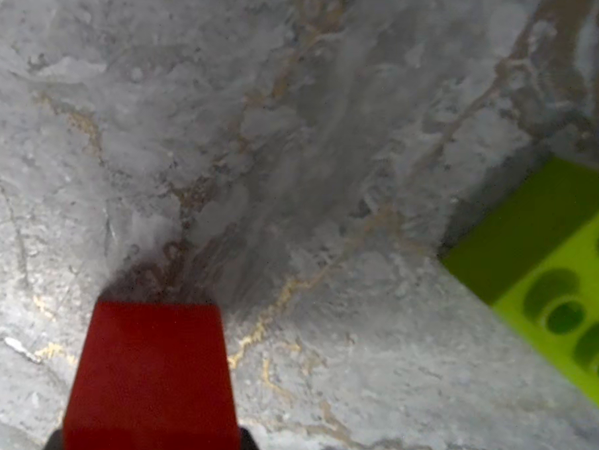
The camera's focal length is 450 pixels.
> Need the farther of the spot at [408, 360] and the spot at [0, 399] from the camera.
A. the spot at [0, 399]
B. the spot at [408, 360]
B
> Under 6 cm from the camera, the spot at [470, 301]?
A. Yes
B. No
B
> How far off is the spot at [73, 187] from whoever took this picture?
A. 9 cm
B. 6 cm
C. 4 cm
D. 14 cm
A
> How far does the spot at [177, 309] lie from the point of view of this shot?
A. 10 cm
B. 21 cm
A
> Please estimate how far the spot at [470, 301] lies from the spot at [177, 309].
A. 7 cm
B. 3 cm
A
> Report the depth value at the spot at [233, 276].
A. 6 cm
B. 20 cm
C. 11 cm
C
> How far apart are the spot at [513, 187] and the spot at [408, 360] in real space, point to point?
5 cm
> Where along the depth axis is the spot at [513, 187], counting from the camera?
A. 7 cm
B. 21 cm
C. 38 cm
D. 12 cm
D
